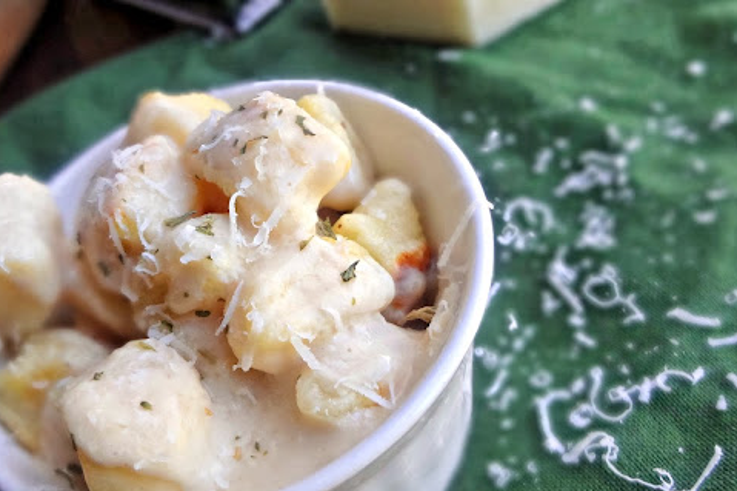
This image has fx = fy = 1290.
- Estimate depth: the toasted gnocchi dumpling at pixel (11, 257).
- 0.189 m from the camera.
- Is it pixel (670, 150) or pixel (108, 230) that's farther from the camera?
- Pixel (670, 150) is more distant.
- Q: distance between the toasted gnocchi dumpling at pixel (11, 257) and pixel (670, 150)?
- Approximately 0.132 m.
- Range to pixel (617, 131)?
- 0.253 m, roughly.
